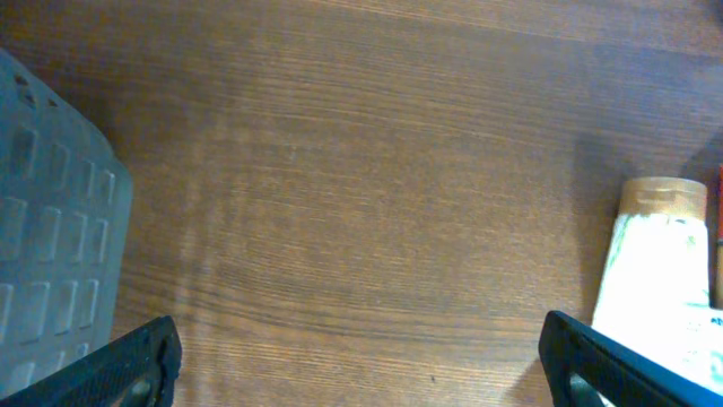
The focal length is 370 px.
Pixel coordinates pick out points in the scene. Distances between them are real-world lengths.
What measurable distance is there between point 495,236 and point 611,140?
136 mm

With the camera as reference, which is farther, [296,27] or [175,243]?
[296,27]

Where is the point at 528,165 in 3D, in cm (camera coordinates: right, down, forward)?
(13.7, -3.2, 30.4)

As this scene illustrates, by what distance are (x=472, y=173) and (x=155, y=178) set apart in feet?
0.832

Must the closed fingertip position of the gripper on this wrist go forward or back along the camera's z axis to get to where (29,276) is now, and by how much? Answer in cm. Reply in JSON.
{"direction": "forward", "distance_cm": 8.1}

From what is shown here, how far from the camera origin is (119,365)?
72 mm

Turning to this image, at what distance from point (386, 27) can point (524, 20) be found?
0.127m

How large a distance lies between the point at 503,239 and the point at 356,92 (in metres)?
0.170

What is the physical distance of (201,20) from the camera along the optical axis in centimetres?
31.6

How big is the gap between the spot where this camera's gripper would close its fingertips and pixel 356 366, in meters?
0.192

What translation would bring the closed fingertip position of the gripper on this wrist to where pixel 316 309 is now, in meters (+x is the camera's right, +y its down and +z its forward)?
(-0.033, 0.045, 0.178)

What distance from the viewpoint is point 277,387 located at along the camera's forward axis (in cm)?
26.2

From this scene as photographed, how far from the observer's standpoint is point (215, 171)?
0.953 ft

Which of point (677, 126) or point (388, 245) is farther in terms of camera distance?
point (677, 126)

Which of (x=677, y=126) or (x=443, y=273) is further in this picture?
(x=677, y=126)

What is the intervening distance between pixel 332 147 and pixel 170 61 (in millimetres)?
157

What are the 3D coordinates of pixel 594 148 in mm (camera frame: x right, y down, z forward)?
(197, -47, 310)

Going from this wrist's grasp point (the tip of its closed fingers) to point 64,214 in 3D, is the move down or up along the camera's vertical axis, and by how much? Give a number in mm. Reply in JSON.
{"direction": "up", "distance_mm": 28}

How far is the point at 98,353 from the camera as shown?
0.232 ft

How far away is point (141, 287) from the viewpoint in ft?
0.887

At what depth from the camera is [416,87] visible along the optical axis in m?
0.313

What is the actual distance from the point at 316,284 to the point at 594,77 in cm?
30.0

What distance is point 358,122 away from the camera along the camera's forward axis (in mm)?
304

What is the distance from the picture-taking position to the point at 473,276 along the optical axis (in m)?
0.284

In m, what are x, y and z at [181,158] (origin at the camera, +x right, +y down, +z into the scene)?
(-0.145, -0.036, 0.291)
